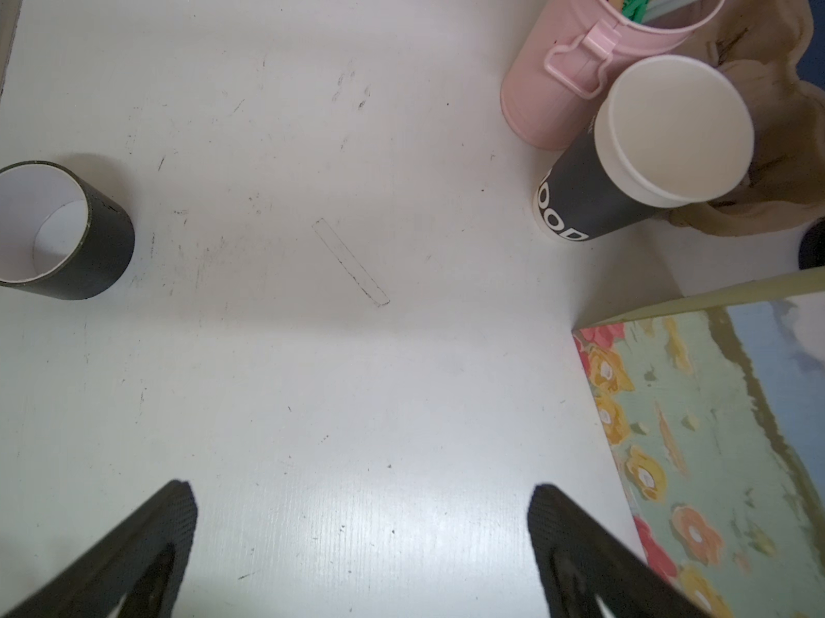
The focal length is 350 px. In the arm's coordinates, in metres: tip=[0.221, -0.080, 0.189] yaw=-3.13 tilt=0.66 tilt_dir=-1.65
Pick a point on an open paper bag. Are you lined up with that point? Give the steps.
Open paper bag: pixel (726, 428)
Where the gripper would land, going straight down: (341, 425)
Error right in the picture ≈ 0.205 m
Error up in the picture ≈ 0.008 m
Picture right, in the arm's axes = (cos(yaw), sin(yaw)) = (cos(-3.13), sin(-3.13)) = (-1.000, -0.012)
Picture up, in the arm's axes = (-sin(yaw), cos(yaw)) = (0.012, -1.000)
Move = error right × picture right + error up × picture up = 0.205 × (-1.000, -0.012) + 0.008 × (0.012, -1.000) = (-0.205, -0.010) m
New position = tip + move = (0.221, -0.080) + (-0.205, -0.010) = (0.016, -0.090) m
Length of the move = √((-0.205)² + (-0.010)²) = 0.205 m
Lined up (within 0.02 m)? 0.205 ≥ 0.02, so no
